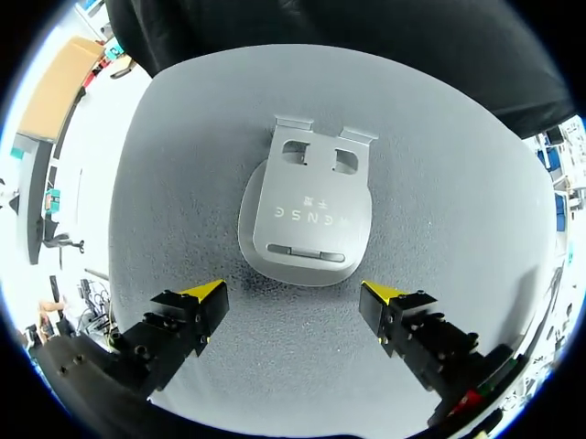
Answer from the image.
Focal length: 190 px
Q1. What does the grey metal phone stand measure across?
A. 8.3 centimetres
B. 13.9 centimetres
C. 5.0 centimetres
A1. A. 8.3 centimetres

